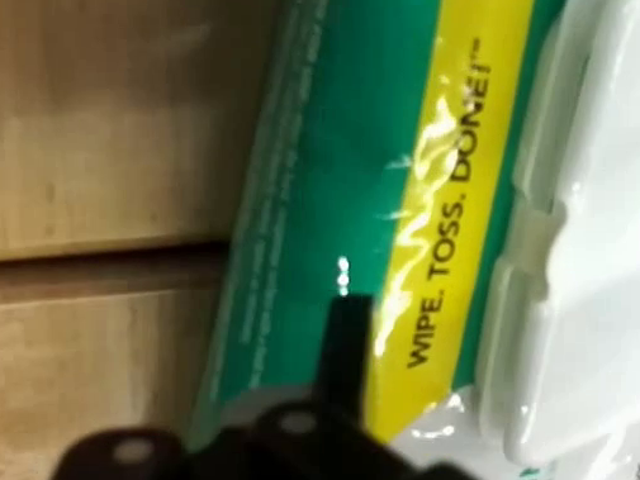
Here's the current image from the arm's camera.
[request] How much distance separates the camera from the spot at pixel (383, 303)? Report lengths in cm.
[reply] 17.9
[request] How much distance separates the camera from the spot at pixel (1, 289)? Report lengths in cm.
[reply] 21.8
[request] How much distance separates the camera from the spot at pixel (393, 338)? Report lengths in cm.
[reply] 18.4
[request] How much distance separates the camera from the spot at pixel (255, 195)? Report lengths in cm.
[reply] 18.1
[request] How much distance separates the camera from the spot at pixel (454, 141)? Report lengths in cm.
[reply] 16.7
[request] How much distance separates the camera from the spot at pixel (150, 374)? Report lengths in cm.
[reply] 23.6
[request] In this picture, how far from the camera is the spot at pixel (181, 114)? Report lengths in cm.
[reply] 20.7
